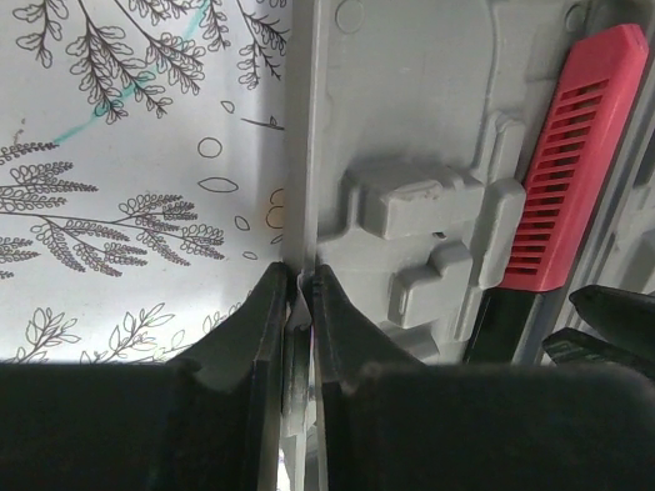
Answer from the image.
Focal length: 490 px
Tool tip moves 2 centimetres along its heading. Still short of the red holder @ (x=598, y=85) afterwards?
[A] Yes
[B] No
[A] Yes
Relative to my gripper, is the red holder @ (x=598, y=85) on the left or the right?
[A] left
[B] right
[B] right
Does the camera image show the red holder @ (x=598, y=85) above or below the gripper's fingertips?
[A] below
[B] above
[B] above
